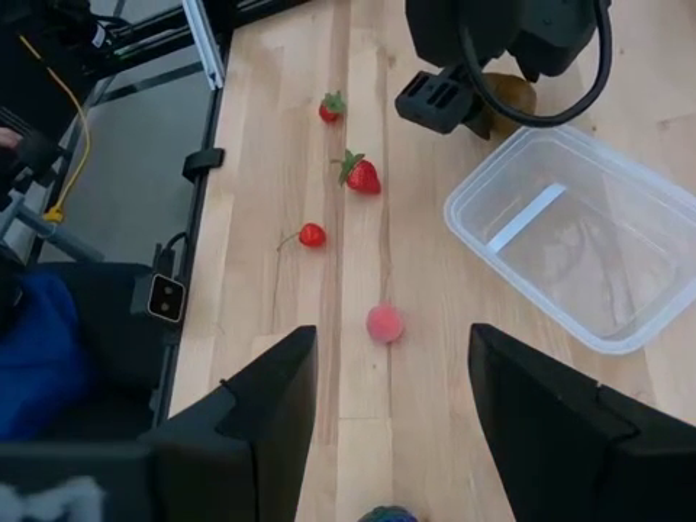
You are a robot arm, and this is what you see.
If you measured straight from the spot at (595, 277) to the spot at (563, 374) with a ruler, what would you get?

roughly 325mm

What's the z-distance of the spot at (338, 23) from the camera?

roughly 595mm

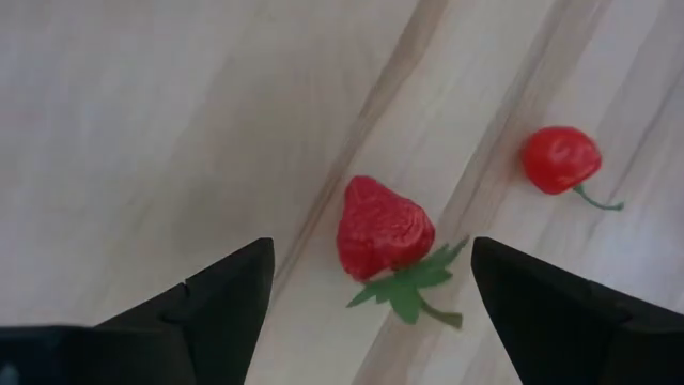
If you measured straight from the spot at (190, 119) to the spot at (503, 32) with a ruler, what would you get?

roughly 118mm

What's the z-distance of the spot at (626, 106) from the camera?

roughly 149mm

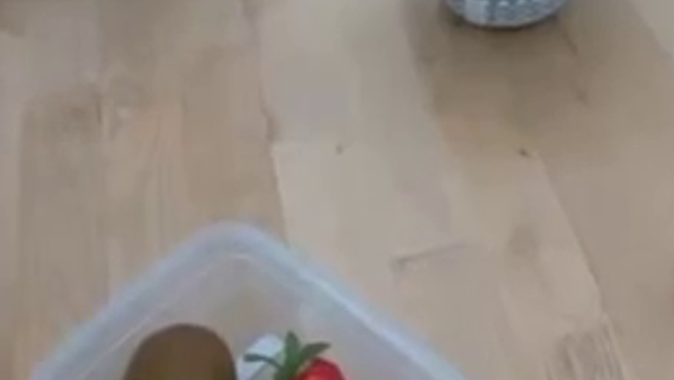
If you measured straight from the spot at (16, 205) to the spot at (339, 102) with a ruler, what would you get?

roughly 187mm

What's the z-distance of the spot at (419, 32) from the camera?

roughly 527mm

